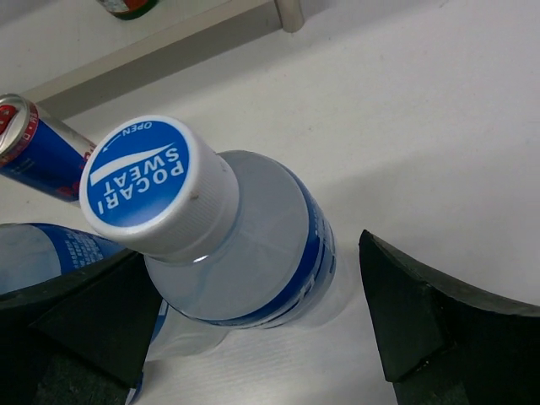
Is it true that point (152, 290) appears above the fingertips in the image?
No.
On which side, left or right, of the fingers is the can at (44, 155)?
Left, I think.
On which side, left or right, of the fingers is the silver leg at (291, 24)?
Right, I think.
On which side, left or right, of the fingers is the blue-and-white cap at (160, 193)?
Left, I think.
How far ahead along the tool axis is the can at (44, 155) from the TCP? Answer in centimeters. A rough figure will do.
8 centimeters from the fingertips.
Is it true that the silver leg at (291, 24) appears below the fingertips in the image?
No.
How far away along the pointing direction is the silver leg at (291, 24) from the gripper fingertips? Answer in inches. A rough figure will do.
About 11 inches.
